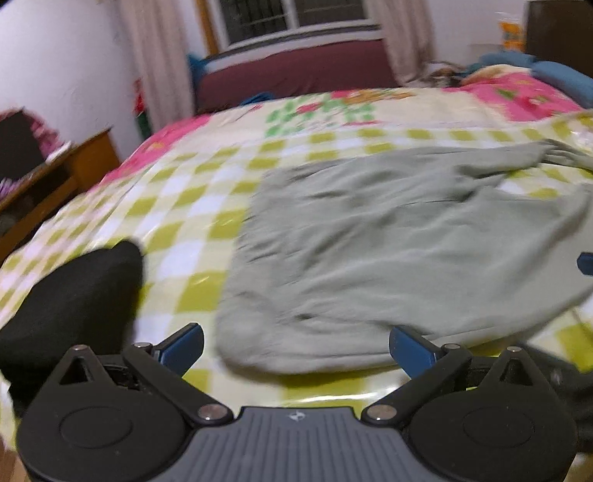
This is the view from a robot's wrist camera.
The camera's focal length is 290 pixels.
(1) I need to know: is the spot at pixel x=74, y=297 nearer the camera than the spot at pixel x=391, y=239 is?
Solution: Yes
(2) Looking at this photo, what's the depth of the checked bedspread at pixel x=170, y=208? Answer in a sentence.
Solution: Relative to the camera, the checked bedspread at pixel x=170, y=208 sits at a depth of 43.1 centimeters.
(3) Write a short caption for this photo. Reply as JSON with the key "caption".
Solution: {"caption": "A robot gripper facing a grey garment spread out on a bed"}
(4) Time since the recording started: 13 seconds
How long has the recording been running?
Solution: 13 seconds
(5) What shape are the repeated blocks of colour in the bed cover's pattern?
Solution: They are roughly square, forming a checked pattern.
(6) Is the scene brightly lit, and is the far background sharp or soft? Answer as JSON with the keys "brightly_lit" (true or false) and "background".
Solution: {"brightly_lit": true, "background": "soft"}
